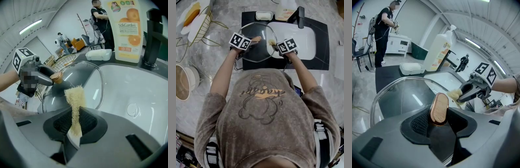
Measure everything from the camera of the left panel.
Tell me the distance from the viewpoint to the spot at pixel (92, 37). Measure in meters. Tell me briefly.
The spot at pixel (92, 37) appears at a camera distance of 1.784 m.
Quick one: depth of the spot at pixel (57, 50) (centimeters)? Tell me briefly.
The spot at pixel (57, 50) lies at roughly 329.6 cm from the camera.
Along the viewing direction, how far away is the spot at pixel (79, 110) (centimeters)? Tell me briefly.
The z-distance from the camera to the spot at pixel (79, 110) is 9.9 cm.
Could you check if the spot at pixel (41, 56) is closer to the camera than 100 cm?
No
